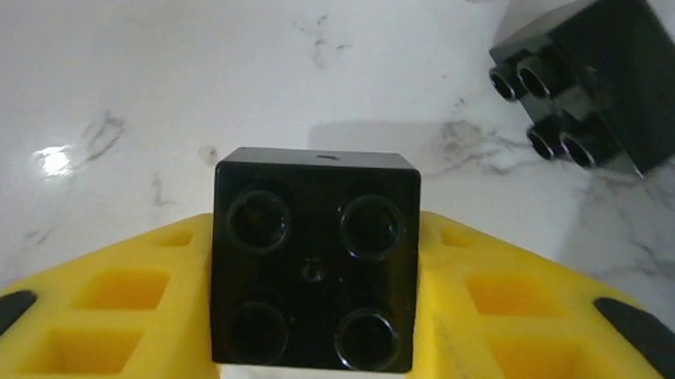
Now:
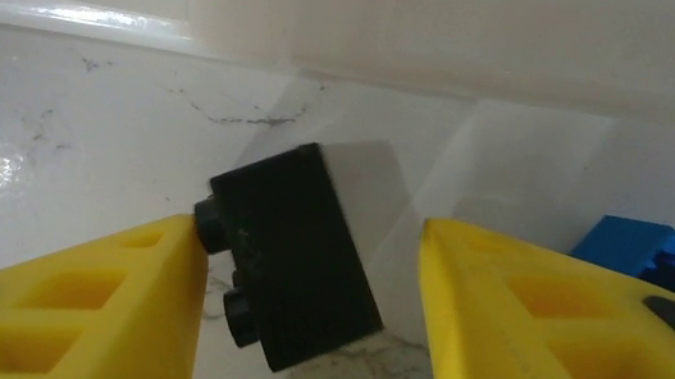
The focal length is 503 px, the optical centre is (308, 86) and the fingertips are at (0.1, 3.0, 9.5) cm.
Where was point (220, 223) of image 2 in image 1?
[565, 65]
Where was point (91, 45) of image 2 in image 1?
out of view
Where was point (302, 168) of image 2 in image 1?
[627, 3]
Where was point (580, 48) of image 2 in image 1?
out of view
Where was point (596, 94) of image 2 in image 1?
out of view
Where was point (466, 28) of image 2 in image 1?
out of view
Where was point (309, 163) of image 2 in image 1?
out of view
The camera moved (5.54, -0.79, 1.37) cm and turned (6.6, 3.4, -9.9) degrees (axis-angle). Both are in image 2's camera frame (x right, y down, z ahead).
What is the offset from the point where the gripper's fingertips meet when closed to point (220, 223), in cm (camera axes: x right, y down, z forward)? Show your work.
In image 1: (565, 65)
Lens distortion: small
With the camera's turn undone = (565, 65) rotated by (-6.6, -3.4, 9.9) degrees = (525, 164)
Parallax in x = 525 - 220 = 305 px
Pixels from centre = 525 - 308 = 217 px
Depth = (focal length · move right - pixels from centre · move ahead) / parallax = (503 · 5.54 - 217 · 1.37) / 305 = (2786.62 - 297.29) / 305 = 2489.33 / 305 = 8.2 cm
Right of the camera = (x - centre x) · depth / focal length = (220 - 308) · 8.2 / 503 = -1.4 cm
Down from the camera = (y - centre y) · depth / focal length = (223 - 86) · 8.2 / 503 = 2.2 cm
From the fingertips = (right, down, depth) - fingertips = (-1.4, 2.2, 8.2) - (0.1, 3.0, 9.5) = (-1.5, -0.8, -1.3) cm
Between the fingers? maybe
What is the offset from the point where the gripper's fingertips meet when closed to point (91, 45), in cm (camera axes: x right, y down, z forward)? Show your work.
In image 1: out of view, so can't triangulate
Estimated depth ≈ 11.3 cm
Right of the camera = (x - centre x) · depth / focal length = (91 - 308) · 11.3 / 503 = -4.9 cm
Down from the camera = (y - centre y) · depth / focal length = (45 - 86) · 11.3 / 503 = -0.9 cm
From the fingertips = (right, down, depth) - fingertips = (-4.9, -0.9, 11.3) - (0.1, 3.0, 9.5) = (-5.0, -3.9, 1.8) cm
Between the fingers? no
